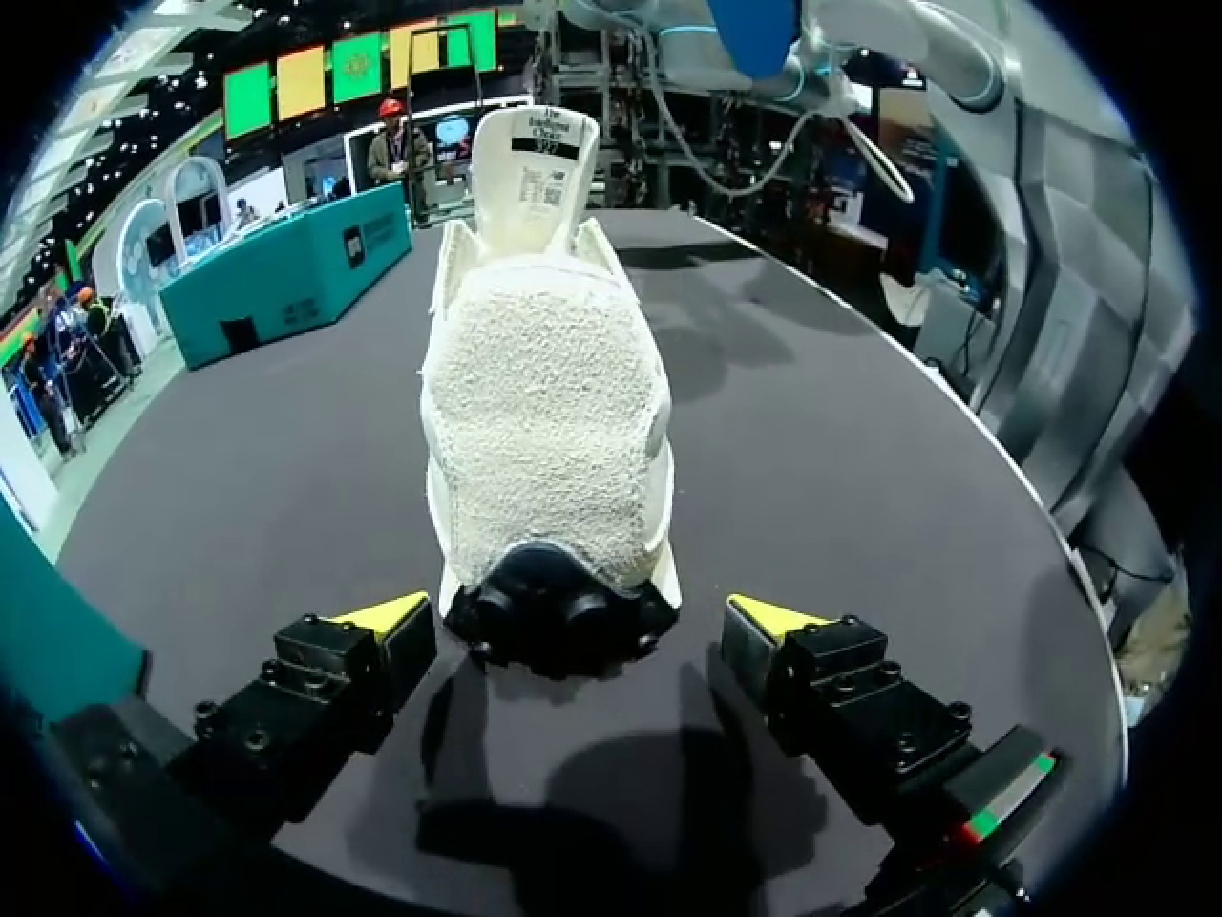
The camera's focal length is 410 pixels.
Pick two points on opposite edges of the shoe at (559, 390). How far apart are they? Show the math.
Actual size ≈ 6.9 cm
Edge pixels: (420, 397), (670, 385)
Size in pixels = sqrt((670 - 420)^2 + (397 - 385)^2) = 250 px
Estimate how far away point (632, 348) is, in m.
0.103
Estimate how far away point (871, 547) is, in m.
0.164
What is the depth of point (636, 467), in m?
0.104
